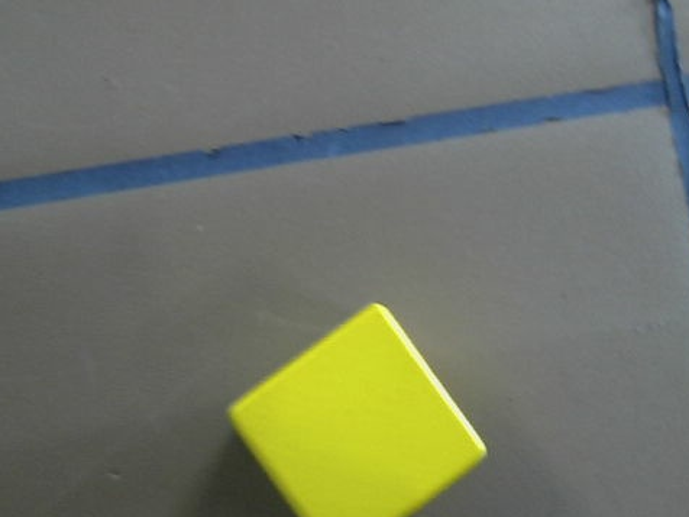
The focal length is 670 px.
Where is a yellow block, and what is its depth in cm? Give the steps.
Pixel: (353, 429)
Edge pixels: (279, 490), (436, 378)
Size in pixels = √((436 − 279)² + (490 − 378)²) = 193 px
True size ≈ 4.8 cm
Distance = focal length × true size ÷ size in pixels = 670 × 4.8 ÷ 193 = 16.7 cm
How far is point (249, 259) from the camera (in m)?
0.223
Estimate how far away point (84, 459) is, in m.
0.214
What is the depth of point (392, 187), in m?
0.228
